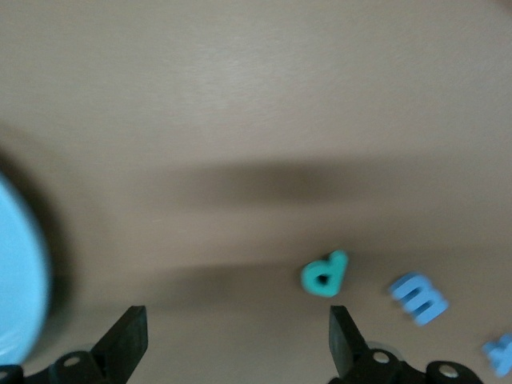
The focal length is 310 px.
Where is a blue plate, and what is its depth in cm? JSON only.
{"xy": [24, 255], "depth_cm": 20.4}
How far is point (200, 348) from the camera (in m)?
0.232
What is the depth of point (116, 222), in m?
0.213
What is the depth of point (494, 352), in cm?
22.6
